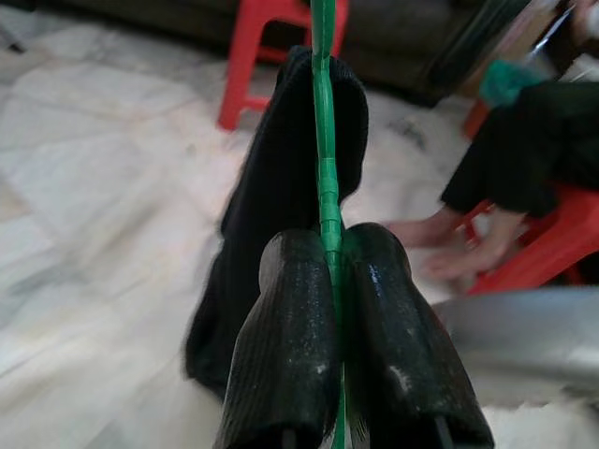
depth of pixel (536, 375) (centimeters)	29
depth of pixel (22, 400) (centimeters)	68
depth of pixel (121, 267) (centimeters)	87
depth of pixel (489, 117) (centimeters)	90
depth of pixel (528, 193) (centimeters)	88
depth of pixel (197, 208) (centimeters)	102
